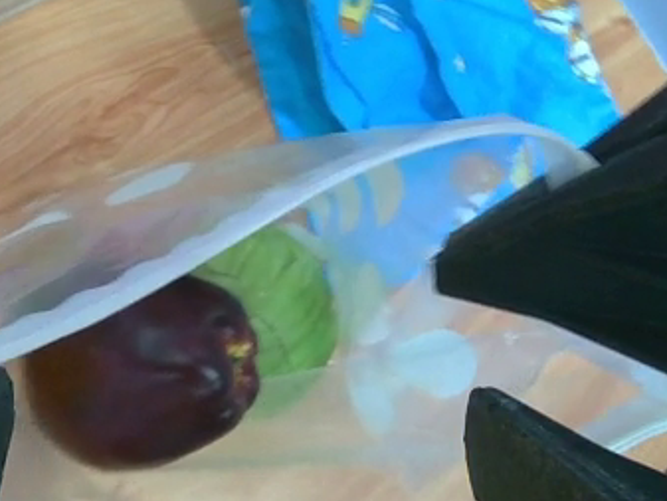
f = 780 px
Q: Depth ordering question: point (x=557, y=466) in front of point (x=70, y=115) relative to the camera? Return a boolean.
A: True
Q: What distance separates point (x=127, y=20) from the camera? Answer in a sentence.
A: The depth is 43.3 cm.
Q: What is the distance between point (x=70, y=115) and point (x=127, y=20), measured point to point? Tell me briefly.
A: Just about 6.9 cm.
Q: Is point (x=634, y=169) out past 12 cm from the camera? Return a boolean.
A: True
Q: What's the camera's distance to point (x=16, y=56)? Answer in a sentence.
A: That's 39.9 cm.
